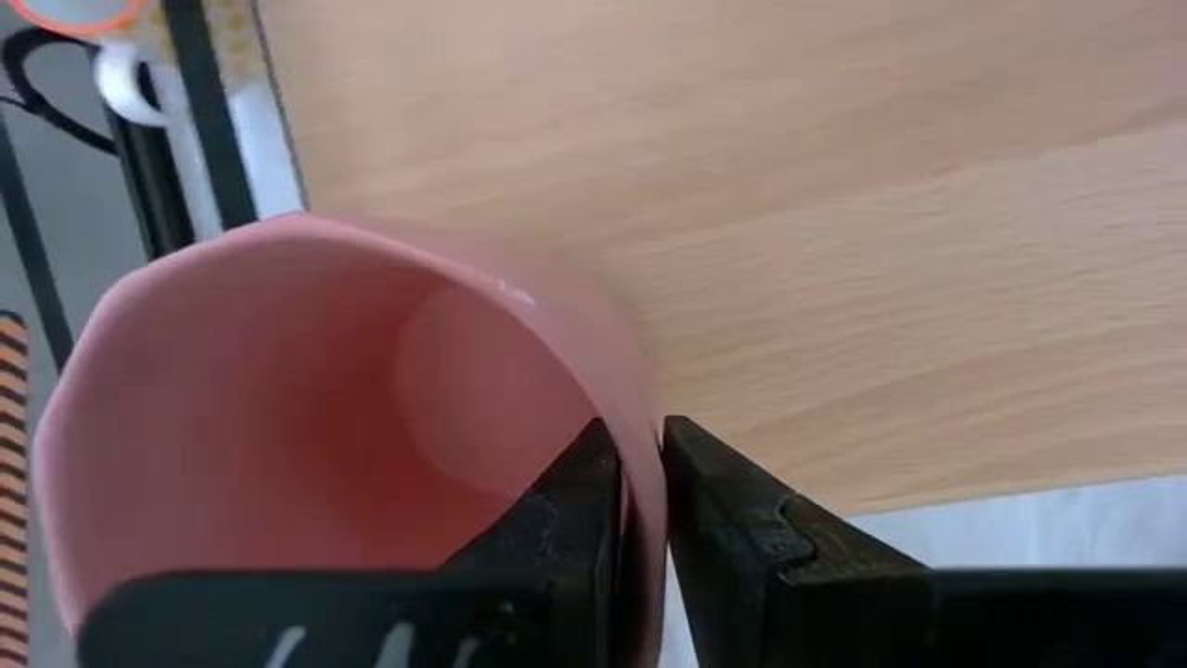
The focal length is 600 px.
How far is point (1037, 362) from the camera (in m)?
0.148
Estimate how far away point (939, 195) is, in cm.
14.6
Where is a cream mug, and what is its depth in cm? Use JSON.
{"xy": [141, 36], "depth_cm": 23.9}
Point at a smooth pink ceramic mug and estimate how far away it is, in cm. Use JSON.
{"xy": [336, 379], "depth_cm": 13.8}
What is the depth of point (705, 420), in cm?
16.5
